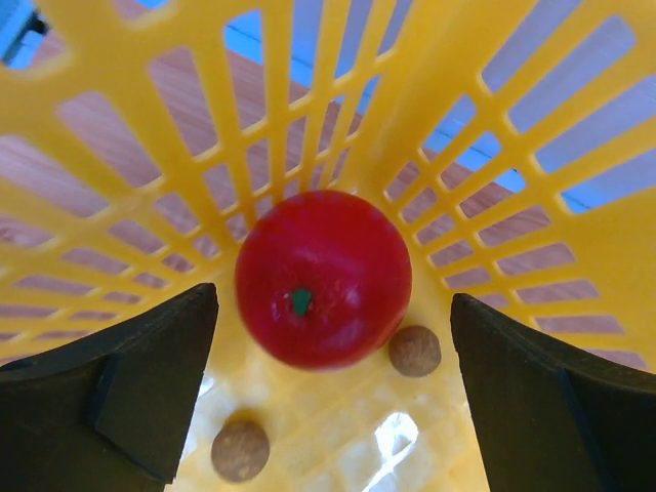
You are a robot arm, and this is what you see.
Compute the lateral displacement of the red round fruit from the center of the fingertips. 0.003 metres to the left.
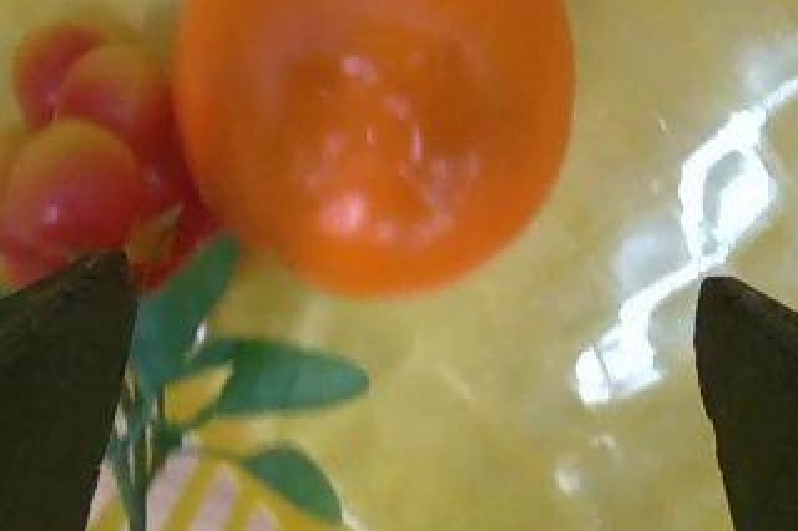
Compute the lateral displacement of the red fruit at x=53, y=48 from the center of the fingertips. 0.077 metres to the left.
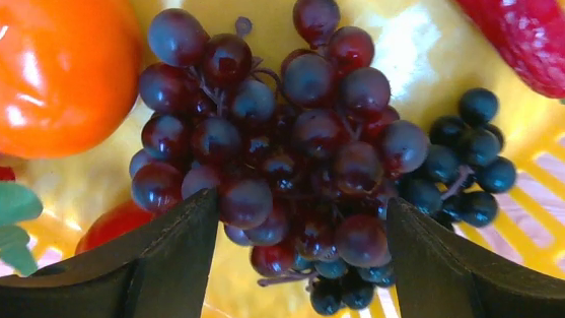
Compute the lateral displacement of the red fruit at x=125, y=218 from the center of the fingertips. 0.089 metres to the left.
